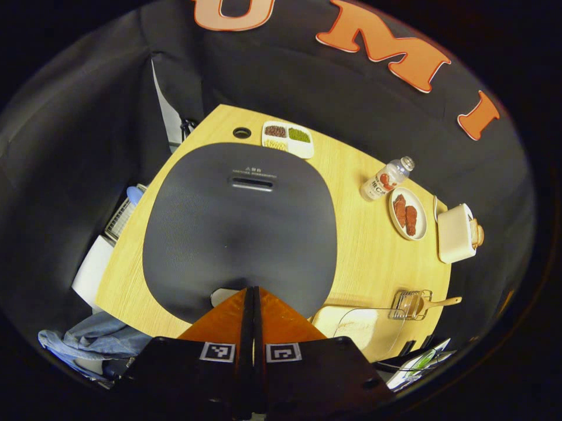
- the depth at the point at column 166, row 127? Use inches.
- Roughly 34.8 inches.
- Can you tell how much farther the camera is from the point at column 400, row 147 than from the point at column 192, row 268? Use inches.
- Roughly 16.2 inches.
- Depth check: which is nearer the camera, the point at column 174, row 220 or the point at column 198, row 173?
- The point at column 174, row 220.
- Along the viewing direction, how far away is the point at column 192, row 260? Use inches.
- Roughly 6.3 inches.
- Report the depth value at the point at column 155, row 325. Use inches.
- Roughly 9.6 inches.
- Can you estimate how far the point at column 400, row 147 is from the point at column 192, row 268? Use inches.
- Roughly 29.9 inches.
